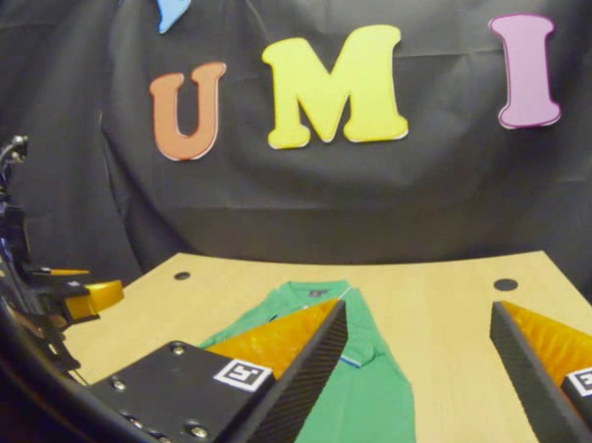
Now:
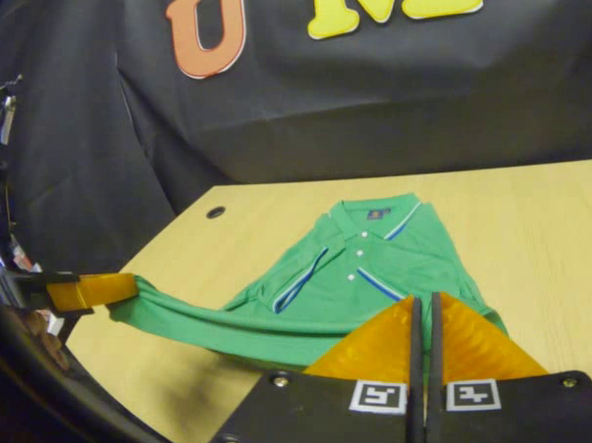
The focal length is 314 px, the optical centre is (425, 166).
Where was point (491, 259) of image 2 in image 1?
[398, 334]
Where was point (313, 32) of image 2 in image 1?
[272, 142]
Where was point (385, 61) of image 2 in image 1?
[328, 175]
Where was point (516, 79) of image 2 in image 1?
[432, 193]
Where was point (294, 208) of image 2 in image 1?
[249, 281]
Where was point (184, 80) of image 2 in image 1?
[160, 158]
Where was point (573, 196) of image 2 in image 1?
[475, 286]
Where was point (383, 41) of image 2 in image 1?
[328, 158]
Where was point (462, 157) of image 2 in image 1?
[388, 253]
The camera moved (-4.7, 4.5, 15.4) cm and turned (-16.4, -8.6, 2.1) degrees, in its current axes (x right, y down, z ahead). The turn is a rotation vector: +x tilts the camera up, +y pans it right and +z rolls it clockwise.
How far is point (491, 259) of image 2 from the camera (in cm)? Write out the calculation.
Match in image 1: (398, 334)
Lens distortion: too large to triangulate
Depth by eye ~ 39.6 cm
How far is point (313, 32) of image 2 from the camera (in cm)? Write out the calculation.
Match in image 1: (272, 142)
Lens distortion: too large to triangulate
Depth by eye ~ 55.8 cm
